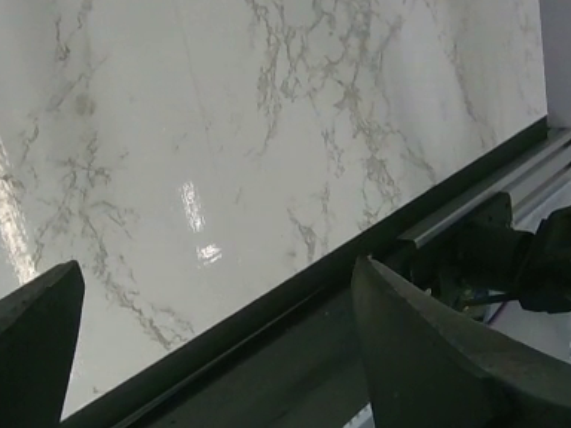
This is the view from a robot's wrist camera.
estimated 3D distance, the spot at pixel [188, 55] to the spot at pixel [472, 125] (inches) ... 14.3
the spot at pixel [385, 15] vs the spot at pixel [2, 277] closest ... spot at pixel [2, 277]
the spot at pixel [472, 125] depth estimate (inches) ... 24.6
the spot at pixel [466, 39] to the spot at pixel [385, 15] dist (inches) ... 5.3
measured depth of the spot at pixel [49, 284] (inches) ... 4.5
